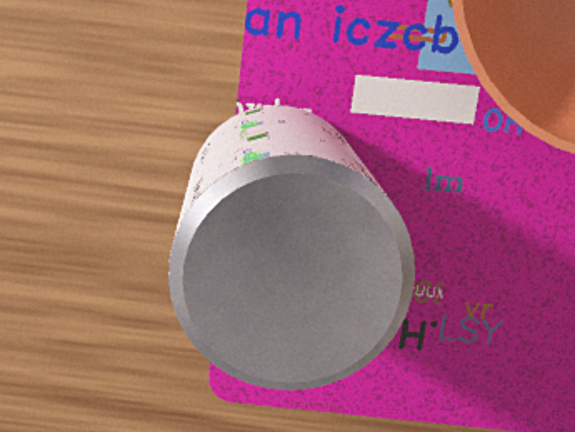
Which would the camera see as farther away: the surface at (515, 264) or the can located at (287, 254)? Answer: surface at (515, 264)
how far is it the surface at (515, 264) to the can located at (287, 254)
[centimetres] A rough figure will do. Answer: 16
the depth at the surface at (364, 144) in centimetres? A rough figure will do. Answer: 36
